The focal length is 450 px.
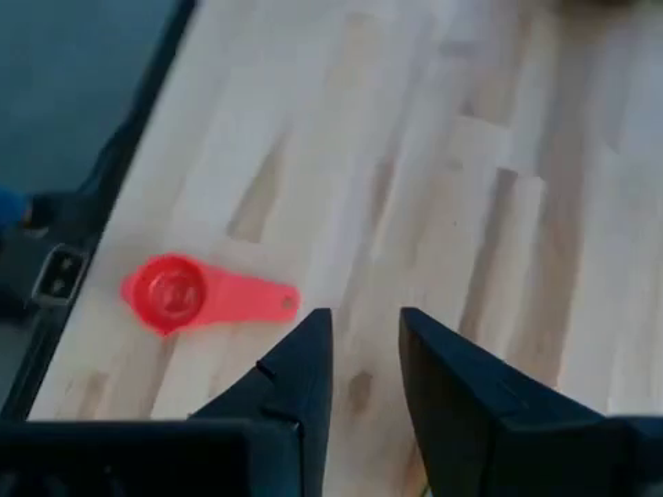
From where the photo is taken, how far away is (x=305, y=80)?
0.422m

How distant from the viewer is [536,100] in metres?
0.420

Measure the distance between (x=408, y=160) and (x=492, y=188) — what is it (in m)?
0.079

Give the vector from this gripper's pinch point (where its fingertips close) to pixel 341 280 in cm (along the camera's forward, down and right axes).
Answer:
(27.4, 0.9, -0.1)

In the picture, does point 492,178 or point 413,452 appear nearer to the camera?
point 413,452

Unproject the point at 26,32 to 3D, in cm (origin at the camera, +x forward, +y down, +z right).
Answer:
(121.2, -59.3, -83.7)

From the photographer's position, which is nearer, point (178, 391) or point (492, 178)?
point (178, 391)

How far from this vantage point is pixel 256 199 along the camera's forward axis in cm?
39.7

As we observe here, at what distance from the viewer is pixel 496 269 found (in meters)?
0.386

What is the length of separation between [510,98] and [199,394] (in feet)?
1.254

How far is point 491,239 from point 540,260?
0.150 ft

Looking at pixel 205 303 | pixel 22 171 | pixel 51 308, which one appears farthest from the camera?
pixel 22 171

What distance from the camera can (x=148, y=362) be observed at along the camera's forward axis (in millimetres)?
368

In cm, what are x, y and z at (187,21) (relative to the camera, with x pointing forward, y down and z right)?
(43.4, -22.2, -14.1)

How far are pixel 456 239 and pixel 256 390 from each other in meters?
0.348

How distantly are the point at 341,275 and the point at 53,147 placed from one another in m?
1.049

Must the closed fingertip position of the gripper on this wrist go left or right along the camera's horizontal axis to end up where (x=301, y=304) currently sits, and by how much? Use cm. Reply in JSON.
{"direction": "left", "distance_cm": 3.5}

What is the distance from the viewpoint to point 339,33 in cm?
43.3

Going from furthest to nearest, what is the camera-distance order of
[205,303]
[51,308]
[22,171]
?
1. [22,171]
2. [51,308]
3. [205,303]

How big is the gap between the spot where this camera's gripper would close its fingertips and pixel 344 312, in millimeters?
271

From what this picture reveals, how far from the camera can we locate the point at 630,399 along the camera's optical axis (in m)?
0.365

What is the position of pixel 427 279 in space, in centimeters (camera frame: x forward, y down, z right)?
(38.4, 2.7, 8.2)

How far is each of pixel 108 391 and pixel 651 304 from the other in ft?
1.512

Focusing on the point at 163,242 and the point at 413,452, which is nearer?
the point at 413,452

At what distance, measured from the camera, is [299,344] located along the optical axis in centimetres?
8.4

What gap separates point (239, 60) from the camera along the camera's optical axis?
426 millimetres

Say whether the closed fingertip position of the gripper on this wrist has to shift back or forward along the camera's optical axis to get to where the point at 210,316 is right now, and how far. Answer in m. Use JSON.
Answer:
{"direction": "forward", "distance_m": 0.239}
